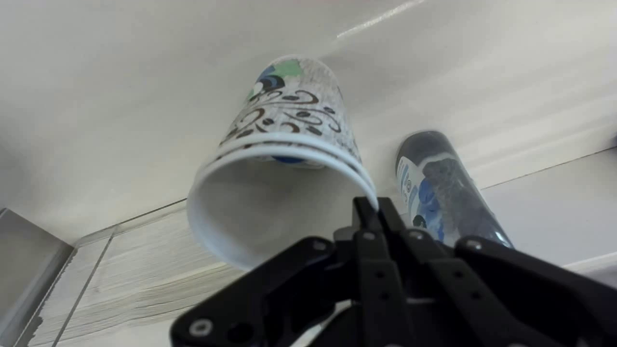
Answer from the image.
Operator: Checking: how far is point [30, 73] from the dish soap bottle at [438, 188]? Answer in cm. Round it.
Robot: 32 cm
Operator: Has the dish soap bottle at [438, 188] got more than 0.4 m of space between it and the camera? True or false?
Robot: false
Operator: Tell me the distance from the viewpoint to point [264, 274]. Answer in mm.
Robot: 105 mm
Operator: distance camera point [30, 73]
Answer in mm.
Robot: 267 mm
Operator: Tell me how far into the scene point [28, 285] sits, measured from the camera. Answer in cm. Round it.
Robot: 35 cm
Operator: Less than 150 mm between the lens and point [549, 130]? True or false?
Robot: false
